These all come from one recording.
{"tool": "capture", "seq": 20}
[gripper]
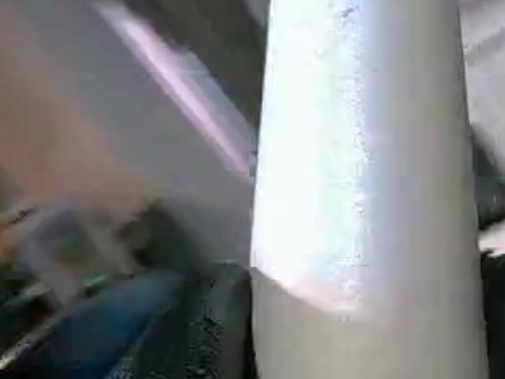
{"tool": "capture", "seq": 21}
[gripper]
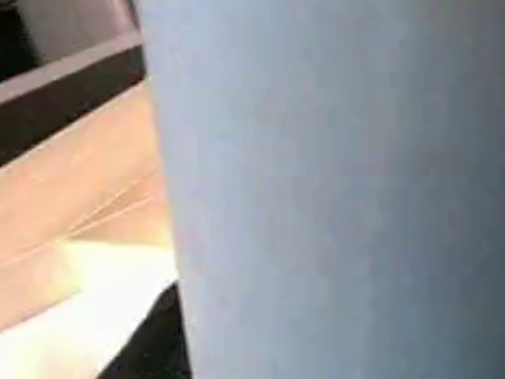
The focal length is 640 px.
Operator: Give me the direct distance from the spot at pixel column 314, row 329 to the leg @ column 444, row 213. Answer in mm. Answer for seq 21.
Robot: 15 mm
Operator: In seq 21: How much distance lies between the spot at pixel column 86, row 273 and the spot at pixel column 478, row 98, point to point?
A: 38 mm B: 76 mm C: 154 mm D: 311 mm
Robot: D
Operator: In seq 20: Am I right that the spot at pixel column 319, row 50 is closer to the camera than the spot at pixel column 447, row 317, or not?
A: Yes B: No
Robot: B
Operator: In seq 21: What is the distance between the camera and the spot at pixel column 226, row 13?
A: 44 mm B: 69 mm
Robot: A
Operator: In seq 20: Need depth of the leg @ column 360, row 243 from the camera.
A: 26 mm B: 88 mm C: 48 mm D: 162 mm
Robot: B
